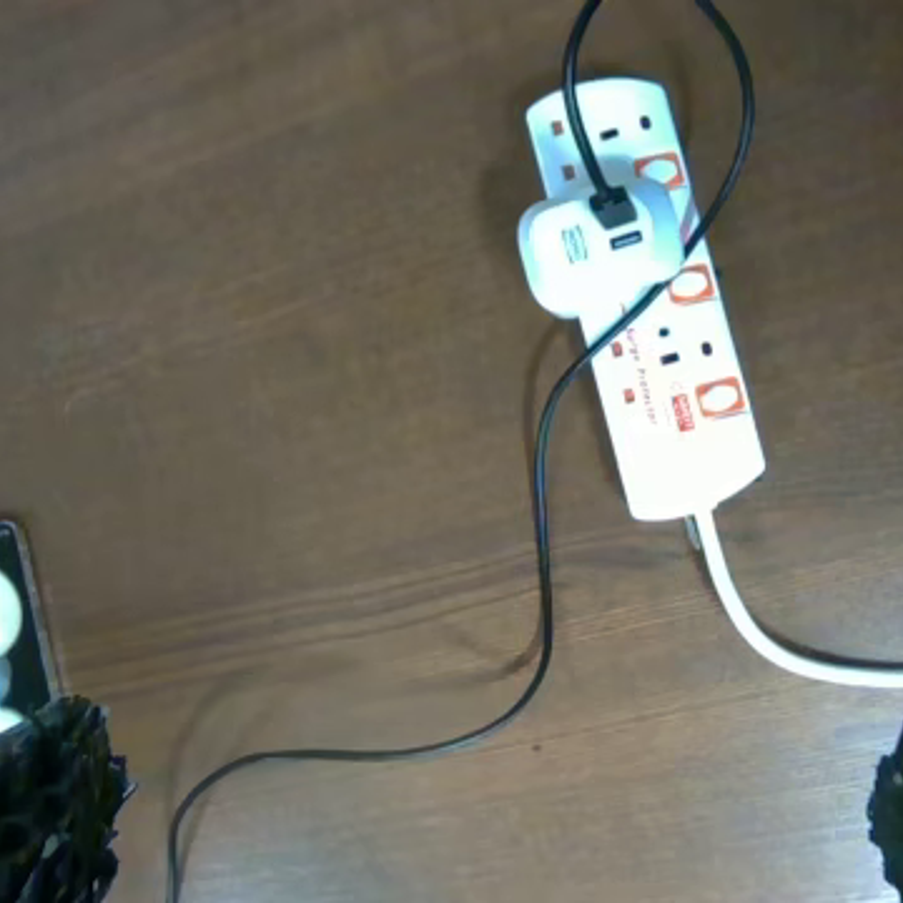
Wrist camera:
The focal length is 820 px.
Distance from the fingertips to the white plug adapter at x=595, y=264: 28 cm.
